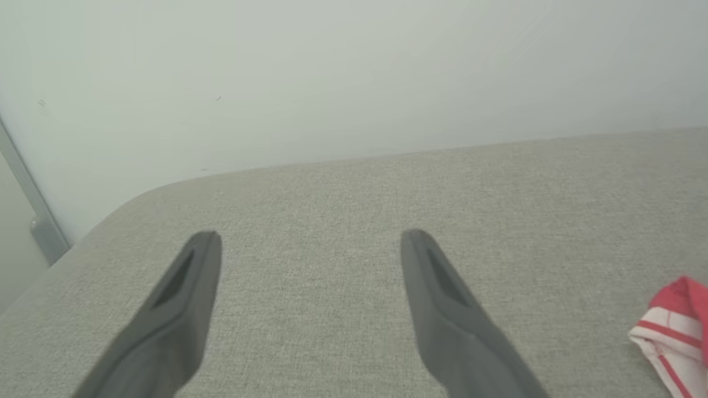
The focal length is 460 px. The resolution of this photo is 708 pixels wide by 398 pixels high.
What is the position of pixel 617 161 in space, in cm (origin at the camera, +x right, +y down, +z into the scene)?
(21.9, -3.1, 39.1)

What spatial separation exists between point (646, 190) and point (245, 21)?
1.646 ft

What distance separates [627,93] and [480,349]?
24.82 inches

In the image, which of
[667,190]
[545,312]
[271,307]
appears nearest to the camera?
[545,312]

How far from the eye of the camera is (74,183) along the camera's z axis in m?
0.791

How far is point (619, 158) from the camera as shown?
15.50 inches

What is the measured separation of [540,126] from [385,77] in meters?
0.217

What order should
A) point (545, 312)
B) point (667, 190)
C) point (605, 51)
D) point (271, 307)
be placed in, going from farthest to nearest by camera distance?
point (605, 51) > point (667, 190) > point (271, 307) > point (545, 312)

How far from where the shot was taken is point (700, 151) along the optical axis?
0.385 m

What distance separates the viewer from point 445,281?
0.297 feet

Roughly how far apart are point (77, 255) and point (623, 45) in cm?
65.2

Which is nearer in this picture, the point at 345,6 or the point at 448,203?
the point at 448,203

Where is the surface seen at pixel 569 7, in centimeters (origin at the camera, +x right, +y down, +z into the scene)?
(25.3, -22.5, 55.0)

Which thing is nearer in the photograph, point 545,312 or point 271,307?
point 545,312

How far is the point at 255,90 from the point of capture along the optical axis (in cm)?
65.6

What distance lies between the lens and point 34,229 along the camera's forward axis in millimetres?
794

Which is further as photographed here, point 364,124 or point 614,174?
point 364,124

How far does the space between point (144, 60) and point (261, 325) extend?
20.88 inches

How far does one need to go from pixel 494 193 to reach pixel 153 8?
522 mm

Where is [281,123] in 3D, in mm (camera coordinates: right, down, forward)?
(-107, -112, 677)

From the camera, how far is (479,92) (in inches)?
24.19

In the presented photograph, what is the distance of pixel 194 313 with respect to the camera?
85 millimetres

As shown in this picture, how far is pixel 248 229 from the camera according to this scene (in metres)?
0.388
